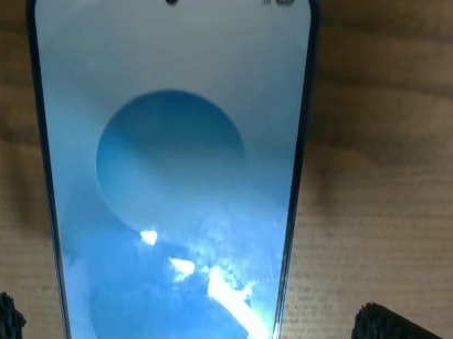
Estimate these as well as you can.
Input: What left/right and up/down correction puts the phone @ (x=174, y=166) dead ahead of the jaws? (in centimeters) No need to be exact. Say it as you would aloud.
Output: left: zero centimetres, then up: four centimetres
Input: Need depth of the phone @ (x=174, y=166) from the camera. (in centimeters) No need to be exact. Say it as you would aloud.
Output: ten centimetres
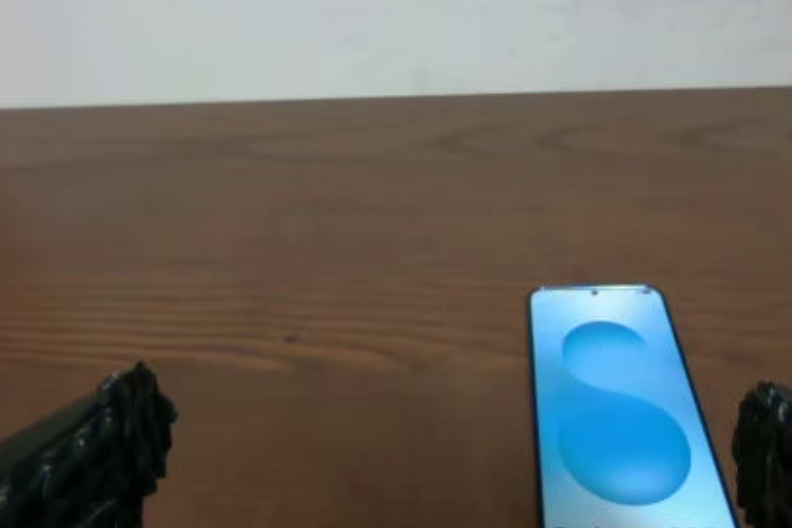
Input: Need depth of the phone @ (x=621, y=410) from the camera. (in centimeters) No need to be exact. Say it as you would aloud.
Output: twenty-eight centimetres
